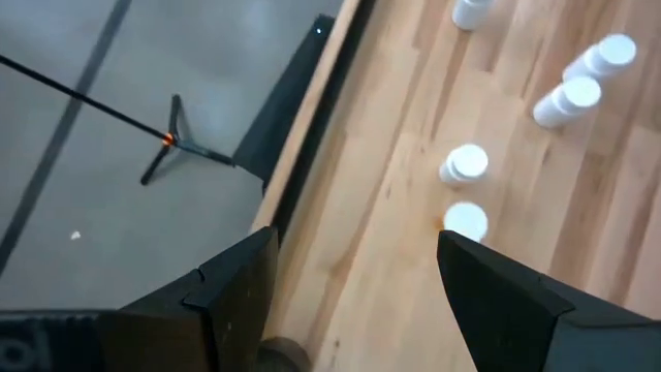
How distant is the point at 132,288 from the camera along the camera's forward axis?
1328 millimetres

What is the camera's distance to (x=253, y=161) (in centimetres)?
80.4

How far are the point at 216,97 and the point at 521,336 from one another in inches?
59.48

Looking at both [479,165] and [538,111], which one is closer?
[479,165]

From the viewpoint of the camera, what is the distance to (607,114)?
41.7cm

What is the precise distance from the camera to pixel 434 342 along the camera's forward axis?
0.399 meters

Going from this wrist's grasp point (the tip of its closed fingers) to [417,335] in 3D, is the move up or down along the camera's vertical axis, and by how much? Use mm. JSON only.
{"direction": "down", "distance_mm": 158}

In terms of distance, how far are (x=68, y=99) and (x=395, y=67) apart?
5.445 ft

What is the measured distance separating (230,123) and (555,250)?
1262 millimetres

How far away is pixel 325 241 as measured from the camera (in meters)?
0.433

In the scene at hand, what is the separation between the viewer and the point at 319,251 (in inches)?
17.01

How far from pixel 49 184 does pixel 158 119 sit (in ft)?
1.826

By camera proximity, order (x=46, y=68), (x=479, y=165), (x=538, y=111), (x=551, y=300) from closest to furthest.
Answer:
(x=551, y=300)
(x=479, y=165)
(x=538, y=111)
(x=46, y=68)

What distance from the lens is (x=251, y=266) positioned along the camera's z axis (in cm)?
7.9

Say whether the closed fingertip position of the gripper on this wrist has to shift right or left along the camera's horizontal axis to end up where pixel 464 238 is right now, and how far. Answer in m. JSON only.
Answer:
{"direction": "right", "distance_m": 0.029}

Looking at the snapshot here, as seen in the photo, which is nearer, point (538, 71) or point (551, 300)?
point (551, 300)

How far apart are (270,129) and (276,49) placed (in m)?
0.782

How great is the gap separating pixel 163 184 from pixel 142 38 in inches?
27.34

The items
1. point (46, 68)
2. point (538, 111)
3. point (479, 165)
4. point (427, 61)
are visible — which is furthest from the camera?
point (46, 68)

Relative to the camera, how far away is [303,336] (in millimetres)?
419

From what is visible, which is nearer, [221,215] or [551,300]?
[551,300]

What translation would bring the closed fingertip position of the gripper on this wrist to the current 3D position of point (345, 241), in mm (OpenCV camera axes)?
(6, 48, 321)

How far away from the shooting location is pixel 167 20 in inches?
59.09

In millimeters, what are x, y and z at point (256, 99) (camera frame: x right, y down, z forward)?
(-318, -373, 1395)

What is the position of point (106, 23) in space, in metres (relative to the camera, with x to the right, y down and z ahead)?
(-1.051, -0.771, 1.537)

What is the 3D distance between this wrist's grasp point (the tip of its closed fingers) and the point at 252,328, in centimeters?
4.3

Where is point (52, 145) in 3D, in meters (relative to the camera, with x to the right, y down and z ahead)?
(-1.244, -0.195, 1.465)
